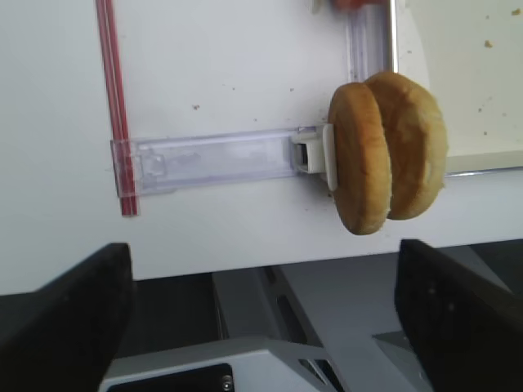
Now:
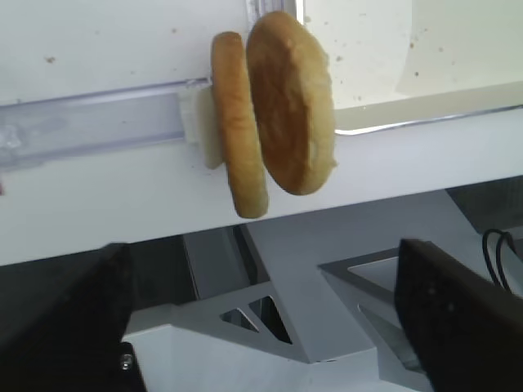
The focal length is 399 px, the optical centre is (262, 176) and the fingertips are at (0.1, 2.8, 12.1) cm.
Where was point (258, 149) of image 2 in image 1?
[388, 163]
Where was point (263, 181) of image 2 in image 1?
[389, 192]
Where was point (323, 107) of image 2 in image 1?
[438, 134]
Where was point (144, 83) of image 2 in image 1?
[265, 128]
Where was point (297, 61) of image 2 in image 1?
[414, 100]
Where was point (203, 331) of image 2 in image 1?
[290, 366]
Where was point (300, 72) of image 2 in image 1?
[417, 108]
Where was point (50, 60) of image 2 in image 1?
[195, 108]
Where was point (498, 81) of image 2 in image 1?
out of view
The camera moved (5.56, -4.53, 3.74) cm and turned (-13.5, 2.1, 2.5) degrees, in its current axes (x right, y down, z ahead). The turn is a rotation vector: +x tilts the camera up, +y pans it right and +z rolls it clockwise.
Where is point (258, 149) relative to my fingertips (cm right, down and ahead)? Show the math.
Match in image 1: (388, 163)
Lens distortion: small
Without the rotation = (388, 163) rotated by (13.5, -2.1, -2.5) degrees = (374, 62)
Shift in x = 374 − 258 = 116 px
Pixels from centre = 374 − 262 = 112 px
Depth = (focal length × move right − pixels from centre × move ahead) ÷ shift = (399 × 5.56 − 112 × 3.74) ÷ 116 = (2218.44 − 418.88) ÷ 116 = 1799.56 ÷ 116 = 15.5 cm
Right of the camera = (x − centre x) × depth ÷ focal length = (258 − 262) × 15.5 ÷ 399 = -0.2 cm
Down from the camera = (y − centre y) × depth ÷ focal length = (149 − 176) × 15.5 ÷ 399 = -1.0 cm
From the fingertips = (right, down, depth) − fingertips = (-0.2, -1.0, 15.5) − (0.1, 2.8, 12.1) = (-0.3, -3.8, 3.4) cm
Between the fingers? no
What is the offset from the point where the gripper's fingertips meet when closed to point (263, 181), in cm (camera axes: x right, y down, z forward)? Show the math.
Match in image 1: (389, 192)
Lens distortion: small
Without the rotation = (389, 192) rotated by (13.5, -2.1, -2.5) degrees = (374, 92)
Shift in x = 374 − 263 = 111 px
Pixels from centre = 374 − 262 = 112 px
Depth = (focal length × move right − pixels from centre × move ahead) ÷ shift = (399 × 5.56 − 112 × 3.74) ÷ 111 = (2218.44 − 418.88) ÷ 111 = 1799.56 ÷ 111 = 16.2 cm
Right of the camera = (x − centre x) × depth ÷ focal length = (263 − 262) × 16.2 ÷ 399 = 0.0 cm
Down from the camera = (y − centre y) × depth ÷ focal length = (181 − 176) × 16.2 ÷ 399 = 0.2 cm
From the fingertips = (right, down, depth) − fingertips = (0.0, 0.2, 16.2) − (0.1, 2.8, 12.1) = (-0.1, -2.6, 4.1) cm
Between the fingers? no
